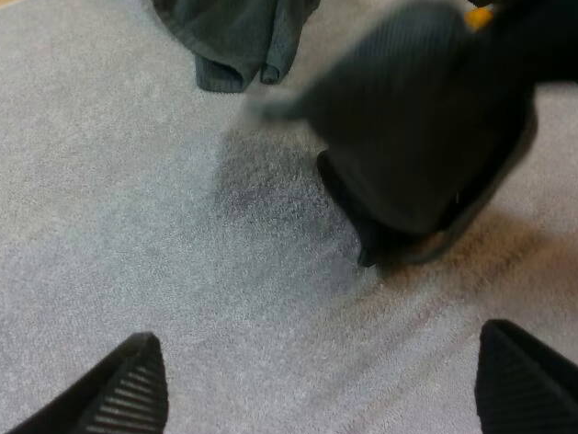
the spot at <559, 15> z-depth - 0.22 m
line length the spot at <189, 188> to the spot at <446, 67> - 0.28 m
the spot at <101, 80>–the spot at <550, 15> distance - 0.41 m
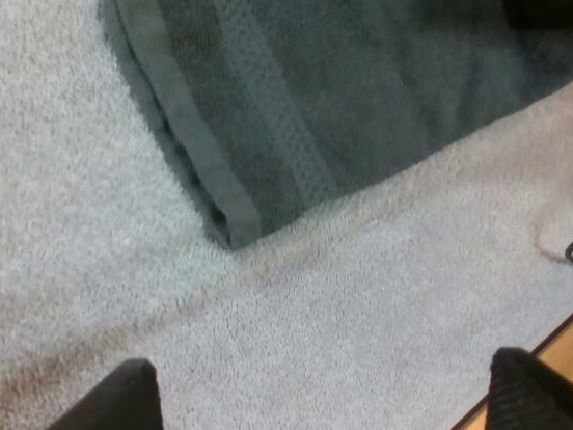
the spot at <225, 105> z-depth - 0.32 m
line length the spot at <433, 133> to the spot at <523, 227> - 0.10 m
the spot at <116, 246>–the spot at <516, 37> distance - 0.30 m
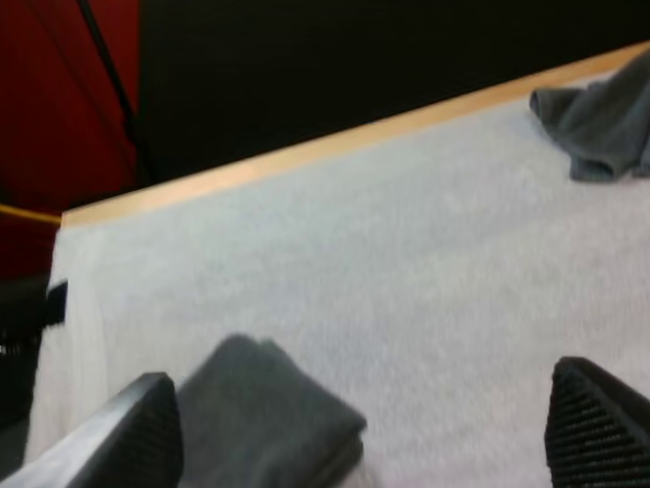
the spot at <13, 42> z-depth - 1.12 m
line length the spot at <13, 42> to the spot at <606, 249> - 1.02 m
the spot at <413, 404>–the spot at <464, 298> distance - 0.13 m
